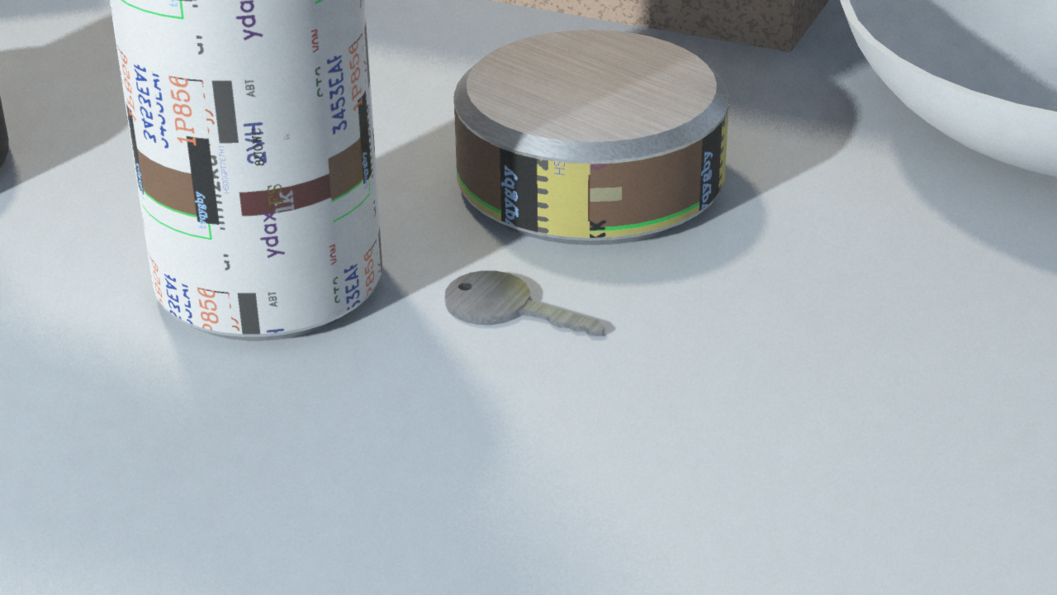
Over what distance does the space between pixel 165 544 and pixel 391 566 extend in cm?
5.5

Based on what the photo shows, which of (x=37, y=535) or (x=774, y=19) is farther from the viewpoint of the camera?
(x=774, y=19)

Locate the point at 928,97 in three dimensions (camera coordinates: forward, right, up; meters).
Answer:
(0.539, 0.120, 0.060)

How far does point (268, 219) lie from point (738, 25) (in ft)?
0.80

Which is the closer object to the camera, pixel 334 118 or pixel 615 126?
pixel 334 118

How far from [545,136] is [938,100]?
0.391 feet

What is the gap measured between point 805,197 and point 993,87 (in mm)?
99

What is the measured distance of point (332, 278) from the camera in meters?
0.49

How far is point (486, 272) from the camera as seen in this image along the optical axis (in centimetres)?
52.1

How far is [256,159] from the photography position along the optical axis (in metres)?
0.46

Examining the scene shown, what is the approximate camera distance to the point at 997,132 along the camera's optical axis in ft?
1.74

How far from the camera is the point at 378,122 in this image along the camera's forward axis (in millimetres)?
606

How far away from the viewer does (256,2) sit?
439mm

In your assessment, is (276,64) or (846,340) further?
(846,340)

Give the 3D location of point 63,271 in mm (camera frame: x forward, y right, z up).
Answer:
(529, -137, 8)

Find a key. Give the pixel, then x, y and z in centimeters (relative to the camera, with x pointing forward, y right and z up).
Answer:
(506, 302), at (50.7, -0.6, -0.2)

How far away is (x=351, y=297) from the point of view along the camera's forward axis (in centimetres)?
50.0

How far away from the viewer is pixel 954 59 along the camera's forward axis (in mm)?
624
